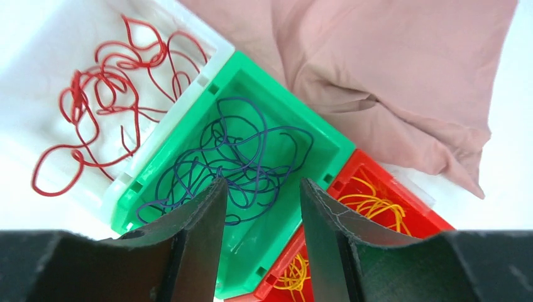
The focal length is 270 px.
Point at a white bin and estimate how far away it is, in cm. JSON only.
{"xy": [82, 23], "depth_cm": 21.4}
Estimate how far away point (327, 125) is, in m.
0.22
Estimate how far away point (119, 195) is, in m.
0.19
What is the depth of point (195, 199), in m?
0.11
